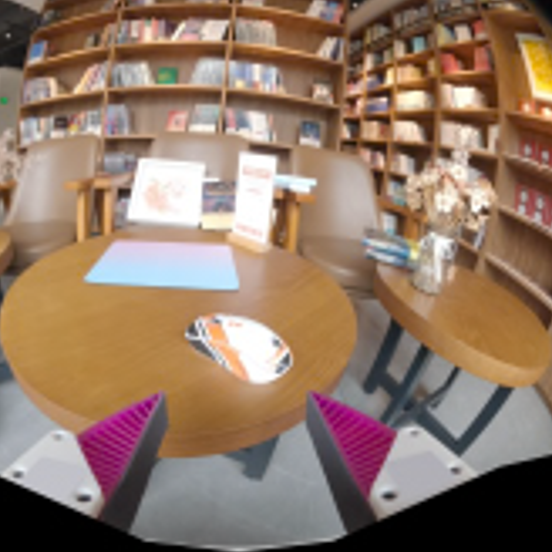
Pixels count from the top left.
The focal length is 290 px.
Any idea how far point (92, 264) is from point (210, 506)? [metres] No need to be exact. about 0.62 meters
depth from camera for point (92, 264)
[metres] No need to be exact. about 0.47 meters
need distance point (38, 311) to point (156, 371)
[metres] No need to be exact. about 0.21 meters
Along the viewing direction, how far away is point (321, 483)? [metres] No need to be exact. about 0.64 meters
